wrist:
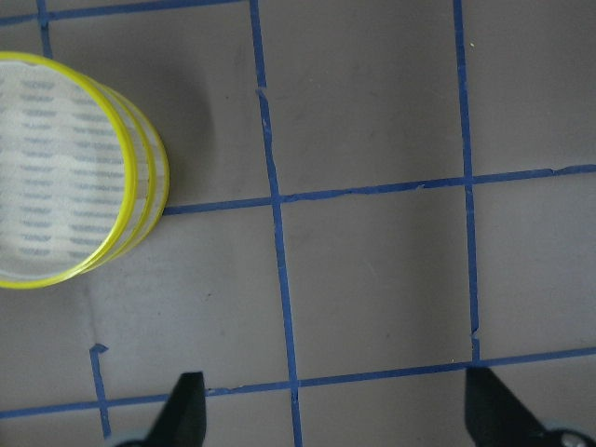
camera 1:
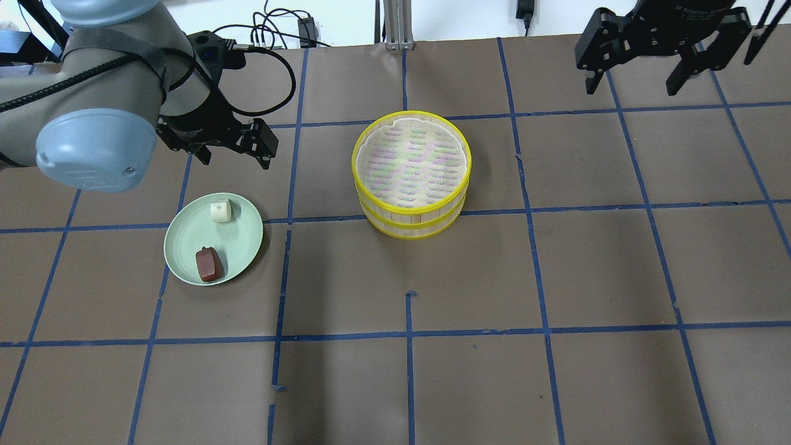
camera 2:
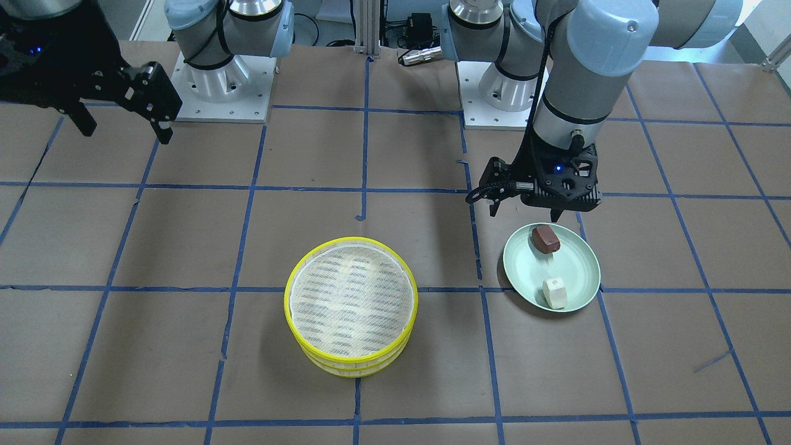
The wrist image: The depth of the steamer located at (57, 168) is 42.9 centimeters.
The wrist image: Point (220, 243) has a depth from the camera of 52.8 centimeters.
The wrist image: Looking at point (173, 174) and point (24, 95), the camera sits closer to point (24, 95).
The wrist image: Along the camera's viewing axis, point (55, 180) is 43.0 centimeters out.
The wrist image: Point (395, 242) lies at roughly 53.4 centimeters from the camera.
